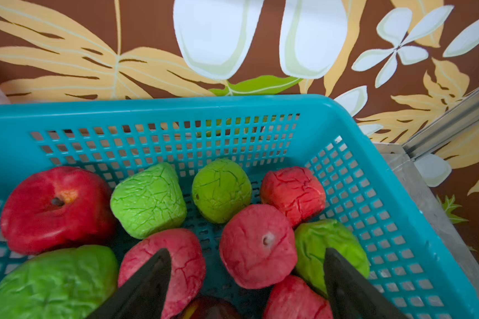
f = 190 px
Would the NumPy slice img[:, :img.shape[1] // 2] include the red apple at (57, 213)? Yes
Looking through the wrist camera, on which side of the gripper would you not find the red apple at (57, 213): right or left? Right
